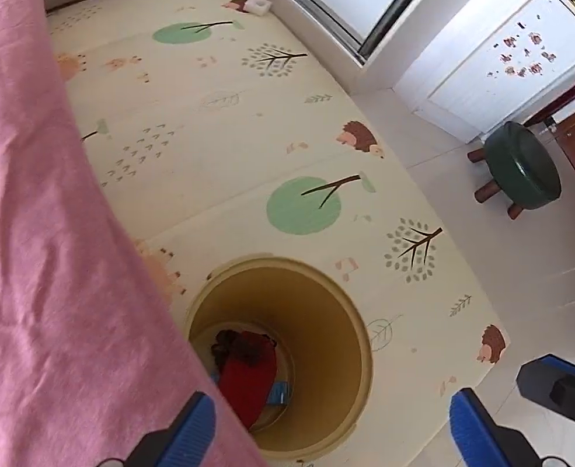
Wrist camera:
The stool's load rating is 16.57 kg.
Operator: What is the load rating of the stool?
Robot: 16.57 kg
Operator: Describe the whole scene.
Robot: The camera looks down on a cream mat decorated with trees and hedgehogs, where a round yellowish bin holds a red item and a few other bits. A pink cloth hangs along the left side, and a dark green stool stands on the pale tiled floor at the right. Dark blue gripper parts show along the bottom and right edges.
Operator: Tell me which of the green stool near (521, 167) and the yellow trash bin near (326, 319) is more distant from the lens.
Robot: green stool
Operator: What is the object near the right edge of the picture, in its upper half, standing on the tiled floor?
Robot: It is a small round stool with a dark green seat and wooden legs.
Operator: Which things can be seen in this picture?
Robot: In view are a patterned mat, a pink cloth, a yellowish bin with a red item inside, a dark green stool, a pale tiled floor and parts of a gripper.
